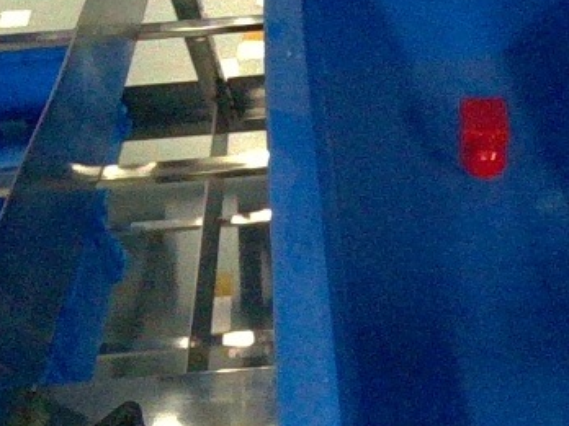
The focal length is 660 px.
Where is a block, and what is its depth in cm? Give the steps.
Position in the image: (483, 139)
Endpoints: (483, 97), (483, 178)
Apparent size = 178 - 97 = 81 px
Real size ≈ 5.9 cm
Depth = focal length × real size / apparent size = 660 × 5.9 / 81 = 48.1 cm
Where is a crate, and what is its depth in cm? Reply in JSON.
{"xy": [316, 364], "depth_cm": 19.3}
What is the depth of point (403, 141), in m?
0.492
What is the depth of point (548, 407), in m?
0.360
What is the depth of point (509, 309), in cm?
40.1
